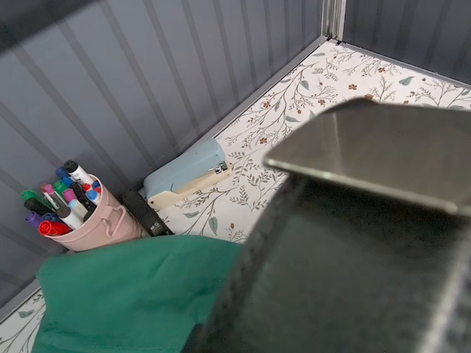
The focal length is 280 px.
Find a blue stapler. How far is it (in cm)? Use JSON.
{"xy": [199, 168], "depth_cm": 46.4}
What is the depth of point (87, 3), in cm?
34.8
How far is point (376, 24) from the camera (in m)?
0.636
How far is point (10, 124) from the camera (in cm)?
35.3
